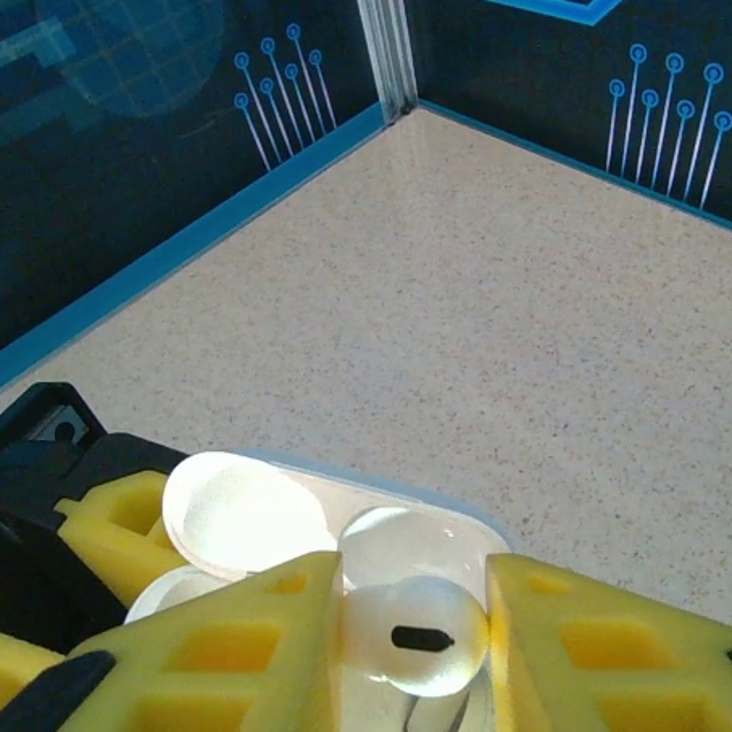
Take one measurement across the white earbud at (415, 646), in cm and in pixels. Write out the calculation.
Real size ≈ 1.6 cm
Edges: (415, 576), (415, 694)
Apparent size = 694 − 576 = 118 px
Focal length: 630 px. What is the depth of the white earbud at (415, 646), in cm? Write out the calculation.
Depth = focal length × real size / apparent size = 630 × 1.6 / 118 = 8.5 cm
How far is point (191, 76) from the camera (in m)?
0.670
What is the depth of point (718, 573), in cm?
40.2
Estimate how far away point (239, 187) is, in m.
0.780
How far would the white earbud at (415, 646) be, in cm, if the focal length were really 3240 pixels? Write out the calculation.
Depth = focal length × real size / apparent size = 3240 × 1.6 / 118 = 43.9 cm
